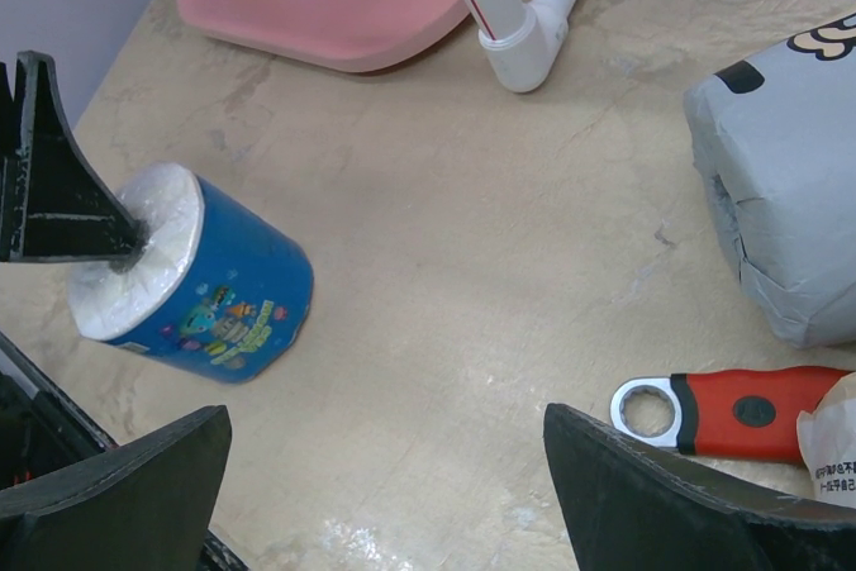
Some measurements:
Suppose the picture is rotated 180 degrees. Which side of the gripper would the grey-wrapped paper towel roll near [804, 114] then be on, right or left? Left
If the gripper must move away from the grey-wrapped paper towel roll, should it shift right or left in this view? Left
